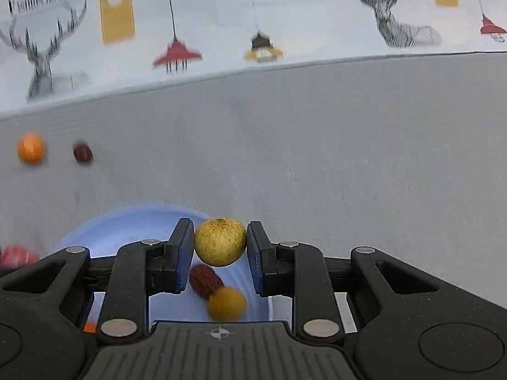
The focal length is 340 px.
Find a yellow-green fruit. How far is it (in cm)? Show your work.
Pixel: (220, 241)
Edge pixels: (220, 218), (220, 266)
Apparent size = 266 - 218 = 48 px
True size ~ 2.0 cm
Distance = focal length * true size / apparent size = 340 * 2.0 / 48 = 14.2 cm
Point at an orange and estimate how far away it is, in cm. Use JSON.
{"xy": [31, 148], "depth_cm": 39.6}
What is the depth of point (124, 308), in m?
0.063
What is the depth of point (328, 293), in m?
0.070
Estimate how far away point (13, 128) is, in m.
0.480
